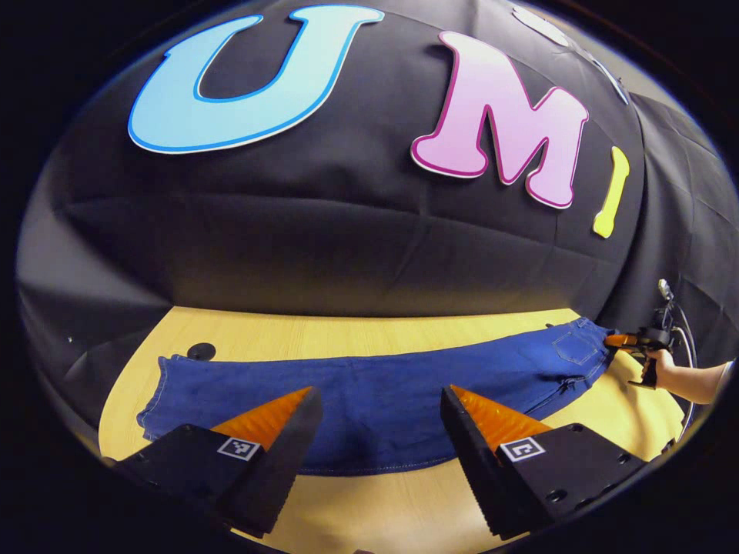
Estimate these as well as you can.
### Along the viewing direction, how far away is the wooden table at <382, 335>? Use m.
Approximately 0.454 meters.

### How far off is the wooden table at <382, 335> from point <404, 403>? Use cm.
About 17.5 centimeters.

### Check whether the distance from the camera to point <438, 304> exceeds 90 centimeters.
No.

